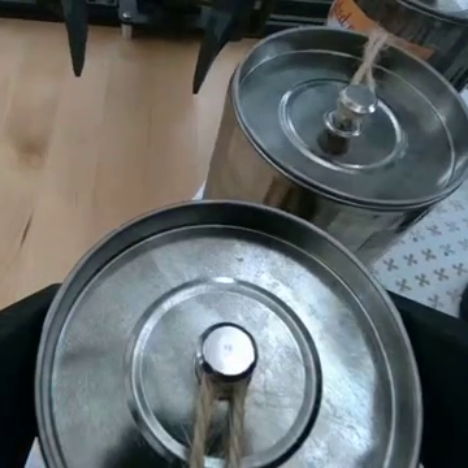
Input: In the end effector's frame, where vertically is the can at 455,31 compared with the gripper's line of pointing in m? Just the number. Count down as positive.
Output: -0.072
Input: In the approach direction, what's the distance between the fingertips and the can at 455,31 in m? Just the number.
Output: 0.085
Input: Determine whether the metal lid at 217,290 is within 0.01 meters of the end-effector fingertips. Yes or no?
Output: no
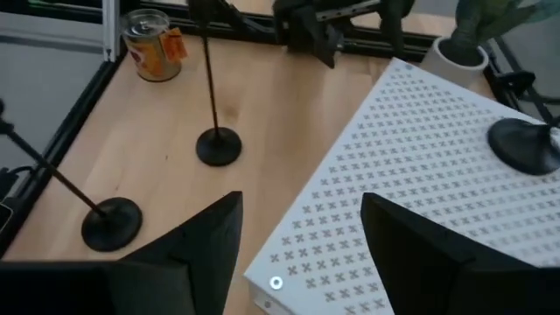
Input: In the end effector's frame, where vertically is the orange paper tag at 170,38 compared with the gripper's line of pointing in m? Just the number. Positive means down.
Output: -0.073
Input: In the approach direction, what's the distance between the fingertips and the orange paper tag at 170,38 in m? Just the number.
Output: 0.383
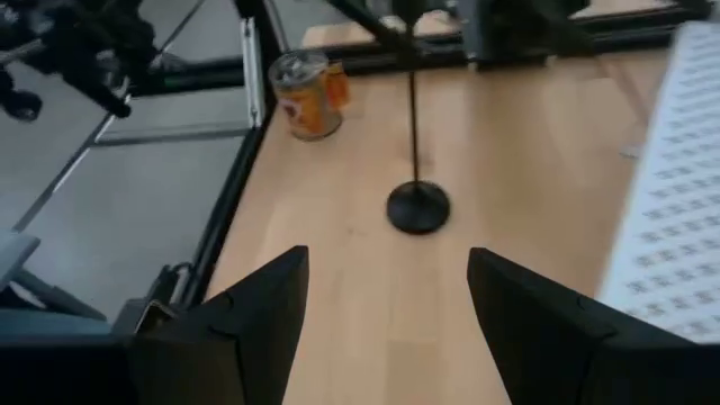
Input: In the end effector's frame, where vertically is the orange paper tag at 335,78 compared with the gripper's line of pointing in m? Just the number. Positive means down.
Output: -0.040
Input: In the approach direction, what's the distance between the fingertips and the orange paper tag at 335,78 in m? Just the number.
Output: 0.374
